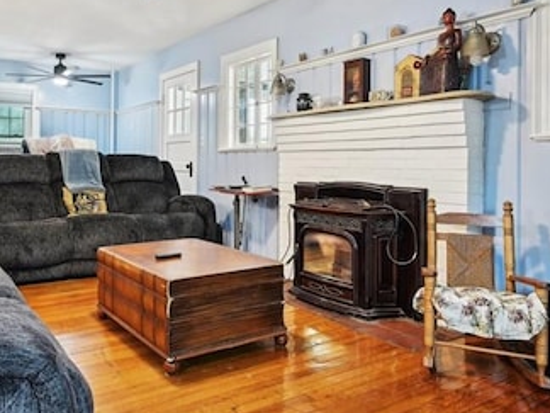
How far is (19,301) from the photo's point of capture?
1.68 meters

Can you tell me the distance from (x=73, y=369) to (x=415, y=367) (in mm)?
1988

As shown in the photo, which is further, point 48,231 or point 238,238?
point 238,238

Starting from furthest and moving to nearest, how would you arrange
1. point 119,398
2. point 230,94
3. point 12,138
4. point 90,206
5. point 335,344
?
point 12,138
point 230,94
point 90,206
point 335,344
point 119,398

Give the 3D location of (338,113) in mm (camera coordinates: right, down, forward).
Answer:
(449, -716, 3758)

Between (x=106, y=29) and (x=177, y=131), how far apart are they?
5.01ft

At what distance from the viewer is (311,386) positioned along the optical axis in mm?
2284

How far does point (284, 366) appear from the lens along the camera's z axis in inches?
97.5

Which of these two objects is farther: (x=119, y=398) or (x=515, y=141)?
(x=515, y=141)

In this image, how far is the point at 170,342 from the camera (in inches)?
89.0

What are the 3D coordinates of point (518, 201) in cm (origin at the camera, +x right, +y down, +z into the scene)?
(132, -5, 306)

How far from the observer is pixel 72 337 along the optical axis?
2.59 m

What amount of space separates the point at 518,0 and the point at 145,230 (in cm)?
315

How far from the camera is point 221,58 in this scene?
5.12 metres

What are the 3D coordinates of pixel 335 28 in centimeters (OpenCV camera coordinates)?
(46, -144, 393)

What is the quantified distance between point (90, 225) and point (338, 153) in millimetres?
2135

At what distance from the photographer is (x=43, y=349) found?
78 centimetres

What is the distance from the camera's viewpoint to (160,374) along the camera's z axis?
2.26 meters

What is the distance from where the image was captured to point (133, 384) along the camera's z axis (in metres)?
2.14

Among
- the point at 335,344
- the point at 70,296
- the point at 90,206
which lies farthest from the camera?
the point at 90,206

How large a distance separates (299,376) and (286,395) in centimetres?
21

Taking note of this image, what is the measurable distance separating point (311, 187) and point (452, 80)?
1219 millimetres
